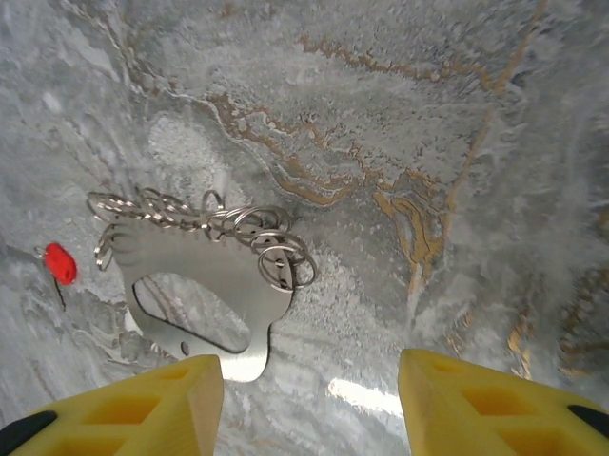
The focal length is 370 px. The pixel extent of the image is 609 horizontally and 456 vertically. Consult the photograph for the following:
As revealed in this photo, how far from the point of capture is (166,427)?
0.200 ft

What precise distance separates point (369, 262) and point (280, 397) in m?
0.079

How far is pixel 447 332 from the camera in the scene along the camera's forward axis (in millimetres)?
116

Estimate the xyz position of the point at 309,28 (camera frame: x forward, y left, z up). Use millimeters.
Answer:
(135, -1, 73)

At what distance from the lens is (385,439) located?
0.133m

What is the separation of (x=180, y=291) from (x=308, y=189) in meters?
0.104

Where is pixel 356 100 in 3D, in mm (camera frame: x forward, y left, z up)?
(127, -17, 44)

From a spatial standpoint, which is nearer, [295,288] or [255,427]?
[295,288]

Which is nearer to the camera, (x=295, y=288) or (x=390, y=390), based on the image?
(x=390, y=390)

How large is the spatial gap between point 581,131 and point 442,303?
0.195ft

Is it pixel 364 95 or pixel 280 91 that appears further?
pixel 280 91

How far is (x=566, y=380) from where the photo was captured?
9.8 centimetres

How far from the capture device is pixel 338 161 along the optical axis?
0.133 meters

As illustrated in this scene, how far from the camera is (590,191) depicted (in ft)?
0.298

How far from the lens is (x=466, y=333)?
112 millimetres

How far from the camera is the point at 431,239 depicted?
0.116 meters

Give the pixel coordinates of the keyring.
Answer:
(186,252)

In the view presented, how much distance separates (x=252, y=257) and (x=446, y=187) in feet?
0.289
